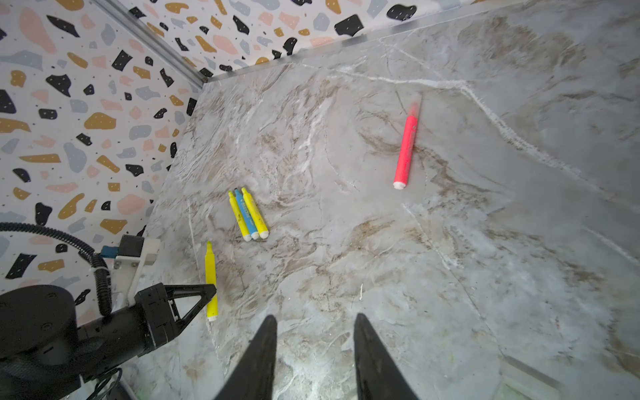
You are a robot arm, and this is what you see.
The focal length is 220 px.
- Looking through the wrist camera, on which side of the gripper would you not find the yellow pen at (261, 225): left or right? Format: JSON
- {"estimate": "right"}
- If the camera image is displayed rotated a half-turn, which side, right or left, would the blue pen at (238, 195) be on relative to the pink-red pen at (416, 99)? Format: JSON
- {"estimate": "right"}
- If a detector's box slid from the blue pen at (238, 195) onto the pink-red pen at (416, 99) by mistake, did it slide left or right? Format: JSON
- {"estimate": "right"}
